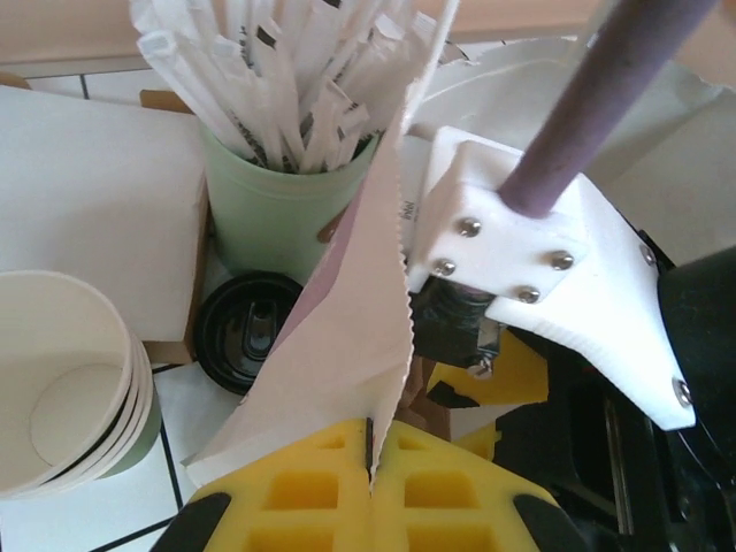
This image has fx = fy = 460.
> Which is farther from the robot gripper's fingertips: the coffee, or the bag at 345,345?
coffee
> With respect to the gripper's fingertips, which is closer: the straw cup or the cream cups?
straw cup
